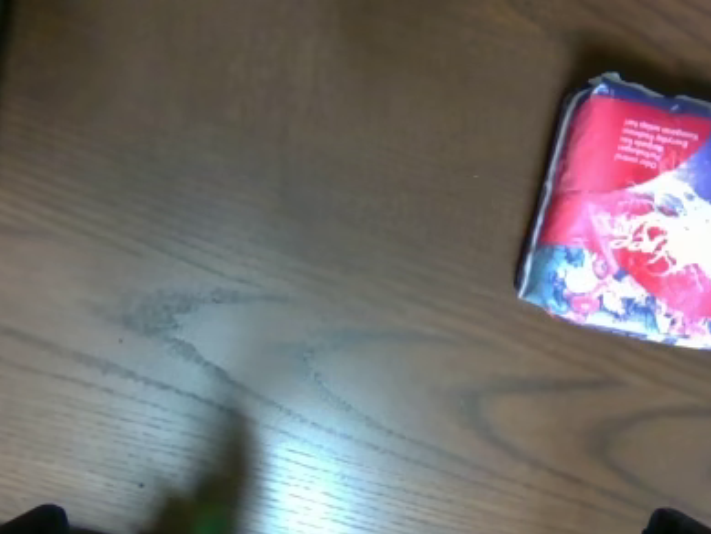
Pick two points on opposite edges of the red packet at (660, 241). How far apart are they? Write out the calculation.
Actual size ≈ 12.4 cm
Opposite edges: (634, 335), (700, 102)
Size in pixels = sqrt((700 - 634)^2 + (335 - 102)^2) = 242 px
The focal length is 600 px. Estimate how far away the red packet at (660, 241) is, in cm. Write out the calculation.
Depth = focal length * actual size / size in pixels = 600 * 12.4 / 242 = 30.7 cm
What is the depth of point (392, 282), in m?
0.363
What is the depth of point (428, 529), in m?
0.407
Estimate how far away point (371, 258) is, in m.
0.359
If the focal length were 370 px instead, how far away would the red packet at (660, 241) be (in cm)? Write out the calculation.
Depth = focal length * actual size / size in pixels = 370 * 12.4 / 242 = 19.0 cm
